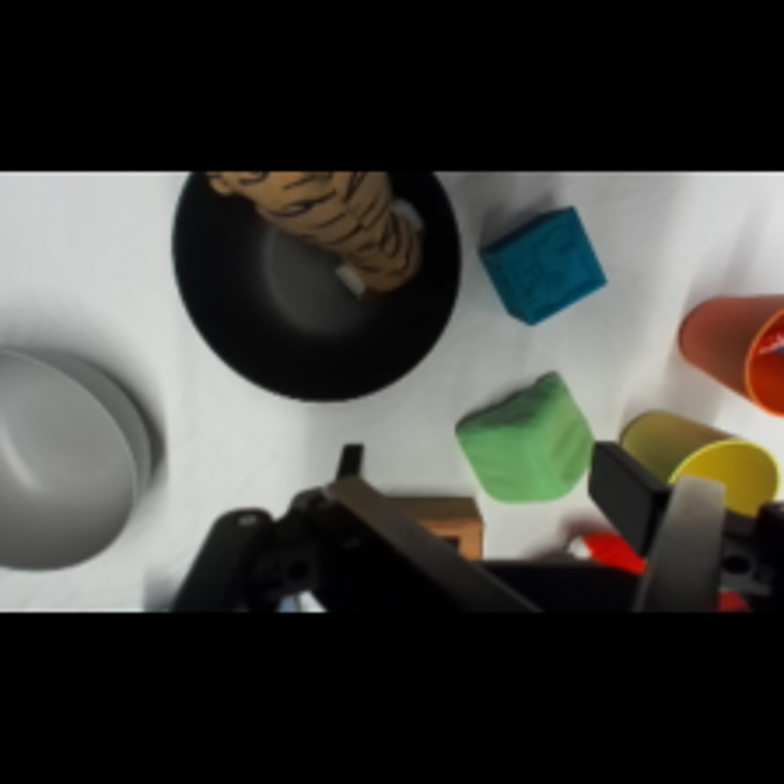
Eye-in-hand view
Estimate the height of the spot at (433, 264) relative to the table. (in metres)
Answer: 0.038 metres
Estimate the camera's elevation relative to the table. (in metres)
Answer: 0.337 metres
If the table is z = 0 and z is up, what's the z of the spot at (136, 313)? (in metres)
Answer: 0.000 metres
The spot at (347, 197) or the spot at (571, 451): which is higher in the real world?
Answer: the spot at (347, 197)
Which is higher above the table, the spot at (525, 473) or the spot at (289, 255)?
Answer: the spot at (525, 473)
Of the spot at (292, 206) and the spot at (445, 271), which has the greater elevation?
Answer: the spot at (292, 206)
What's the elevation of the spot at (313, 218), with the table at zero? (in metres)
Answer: 0.089 metres
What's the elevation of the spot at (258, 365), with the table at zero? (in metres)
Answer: 0.049 metres
